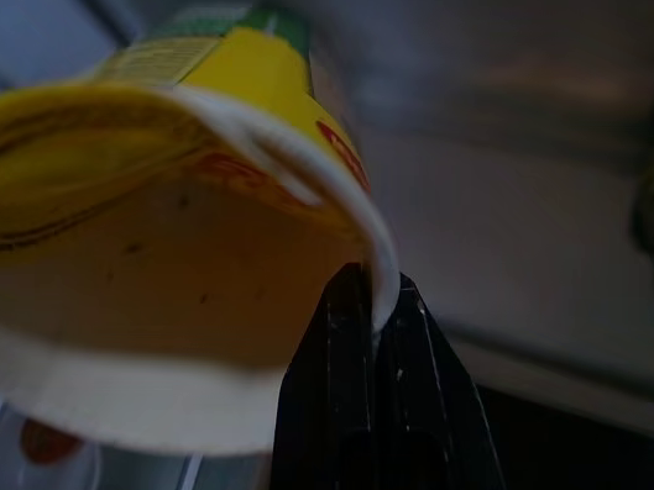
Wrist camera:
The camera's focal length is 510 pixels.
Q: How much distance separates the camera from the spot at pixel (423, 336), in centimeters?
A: 7.8 centimeters.
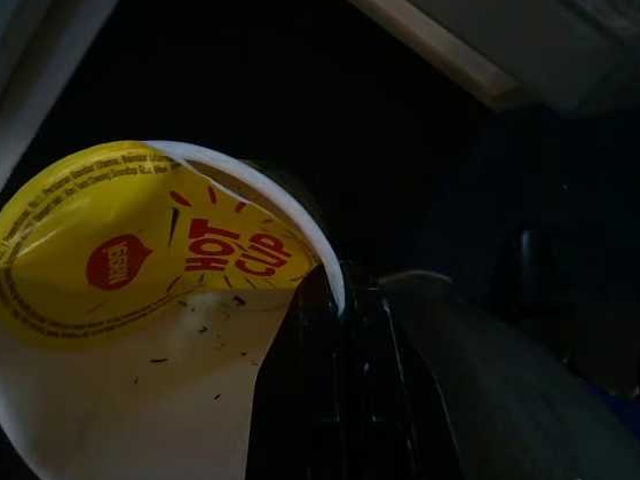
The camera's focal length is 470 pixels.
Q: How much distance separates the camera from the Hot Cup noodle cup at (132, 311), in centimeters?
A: 13.0 centimeters.
